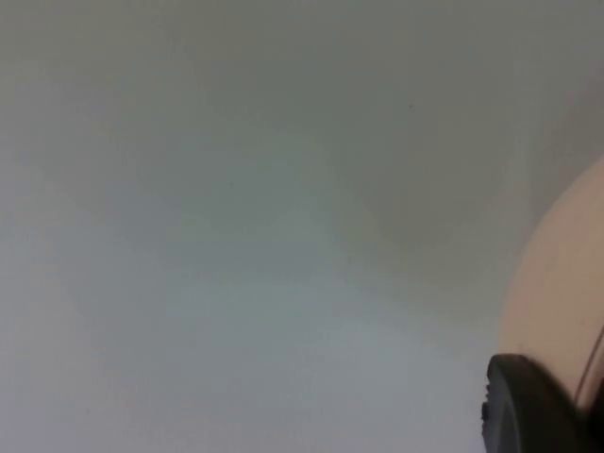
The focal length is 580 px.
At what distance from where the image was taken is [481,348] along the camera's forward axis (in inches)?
9.18

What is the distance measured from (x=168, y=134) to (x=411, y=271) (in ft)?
0.341

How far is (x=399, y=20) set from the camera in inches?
7.94

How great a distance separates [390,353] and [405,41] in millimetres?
118

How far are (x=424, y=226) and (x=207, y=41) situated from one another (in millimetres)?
103

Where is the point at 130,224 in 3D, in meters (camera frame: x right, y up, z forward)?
(-0.063, 0.005, 0.209)

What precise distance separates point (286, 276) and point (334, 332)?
3.0 centimetres

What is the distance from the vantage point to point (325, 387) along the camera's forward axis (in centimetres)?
23.0

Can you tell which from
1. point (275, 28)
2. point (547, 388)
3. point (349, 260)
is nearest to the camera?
point (547, 388)

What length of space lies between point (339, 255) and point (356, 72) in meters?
0.067

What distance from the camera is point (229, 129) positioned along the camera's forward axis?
0.205 meters

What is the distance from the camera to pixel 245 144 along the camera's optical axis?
207 millimetres

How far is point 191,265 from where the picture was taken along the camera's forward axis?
21.4 cm

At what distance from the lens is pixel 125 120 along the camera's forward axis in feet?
0.660

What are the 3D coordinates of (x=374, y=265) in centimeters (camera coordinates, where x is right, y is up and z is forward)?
(2.6, -1.1, 22.1)

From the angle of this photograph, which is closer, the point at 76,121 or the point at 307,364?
the point at 76,121

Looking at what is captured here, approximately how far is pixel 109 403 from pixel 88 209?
0.075 meters

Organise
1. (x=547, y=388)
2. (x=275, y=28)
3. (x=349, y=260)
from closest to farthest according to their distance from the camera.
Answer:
(x=547, y=388), (x=275, y=28), (x=349, y=260)

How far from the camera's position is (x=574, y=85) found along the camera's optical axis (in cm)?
21.5

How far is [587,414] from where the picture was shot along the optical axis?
0.301 ft

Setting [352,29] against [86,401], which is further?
[86,401]

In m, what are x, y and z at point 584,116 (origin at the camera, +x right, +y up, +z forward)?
(0.104, 0.045, 0.218)
